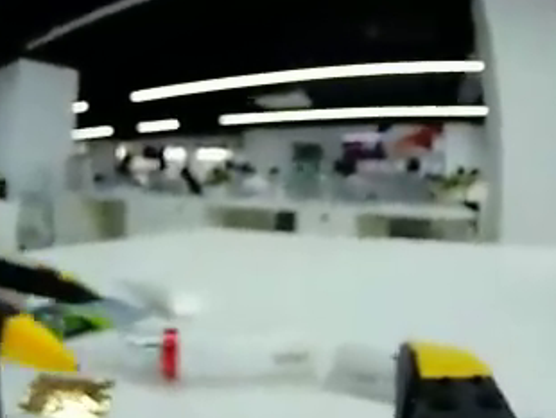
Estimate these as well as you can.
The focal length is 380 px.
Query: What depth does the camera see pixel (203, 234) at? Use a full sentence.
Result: Pixel (203, 234) lies at roughly 1129 millimetres from the camera.
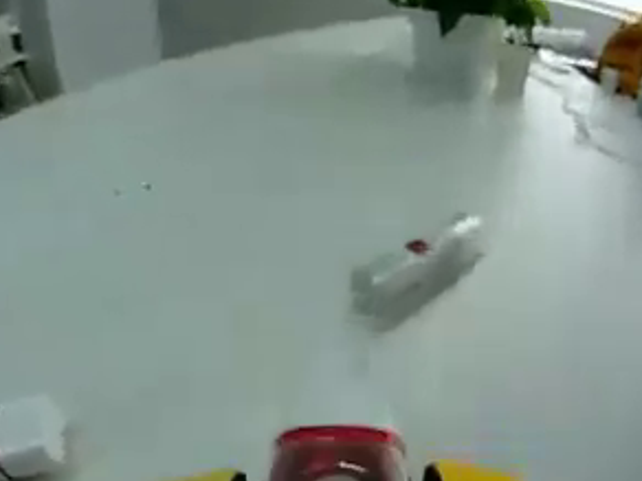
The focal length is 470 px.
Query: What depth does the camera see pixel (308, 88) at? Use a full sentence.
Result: Pixel (308, 88) lies at roughly 759 millimetres from the camera.
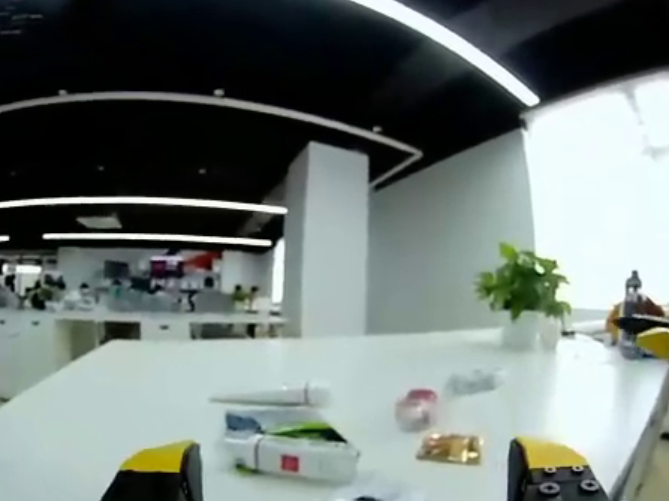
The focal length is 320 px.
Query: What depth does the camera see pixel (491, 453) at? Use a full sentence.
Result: Pixel (491, 453) lies at roughly 235 millimetres from the camera.
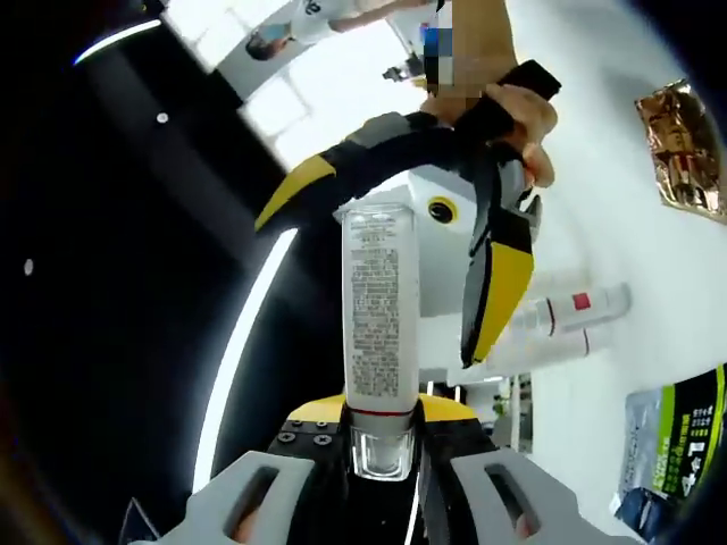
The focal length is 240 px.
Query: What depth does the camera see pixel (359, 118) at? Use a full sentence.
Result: Pixel (359, 118) lies at roughly 1885 millimetres from the camera.
